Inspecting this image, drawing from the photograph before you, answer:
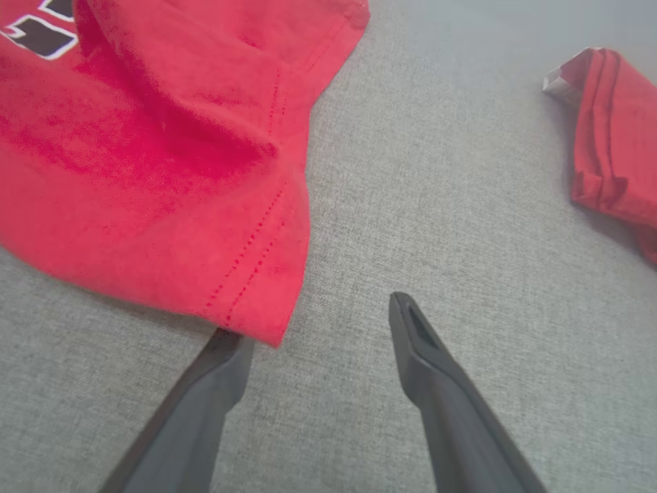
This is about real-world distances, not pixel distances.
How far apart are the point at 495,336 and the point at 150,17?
0.190 m

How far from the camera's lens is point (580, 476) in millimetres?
120

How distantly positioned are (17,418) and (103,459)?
0.094ft

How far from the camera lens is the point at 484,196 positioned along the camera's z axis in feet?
0.567

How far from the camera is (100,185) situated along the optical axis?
4.88 inches

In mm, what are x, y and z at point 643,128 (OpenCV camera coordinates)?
(180, -67, 196)

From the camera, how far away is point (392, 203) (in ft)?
0.505

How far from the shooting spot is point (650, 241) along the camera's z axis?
184 mm

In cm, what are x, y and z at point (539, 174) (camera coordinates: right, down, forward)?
(11.9, -4.1, 19.6)

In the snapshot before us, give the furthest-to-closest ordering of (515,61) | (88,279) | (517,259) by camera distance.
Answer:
(515,61) > (517,259) > (88,279)

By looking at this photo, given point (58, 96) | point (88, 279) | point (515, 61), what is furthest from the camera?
point (515, 61)

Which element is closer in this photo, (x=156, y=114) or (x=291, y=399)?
(x=291, y=399)

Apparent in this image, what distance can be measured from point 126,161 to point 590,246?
22.3 cm

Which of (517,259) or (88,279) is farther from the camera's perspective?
(517,259)

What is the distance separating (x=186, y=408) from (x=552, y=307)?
15.6 centimetres

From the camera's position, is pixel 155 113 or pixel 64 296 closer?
pixel 64 296

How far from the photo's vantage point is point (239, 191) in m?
0.124

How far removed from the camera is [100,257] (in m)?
0.109

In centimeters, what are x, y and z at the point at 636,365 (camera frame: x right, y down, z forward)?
(14.1, 5.4, 14.9)

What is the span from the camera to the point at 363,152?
0.165m

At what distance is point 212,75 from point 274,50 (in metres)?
0.046

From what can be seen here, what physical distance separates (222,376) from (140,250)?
2.18 inches

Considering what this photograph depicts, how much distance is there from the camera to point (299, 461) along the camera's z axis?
0.101m
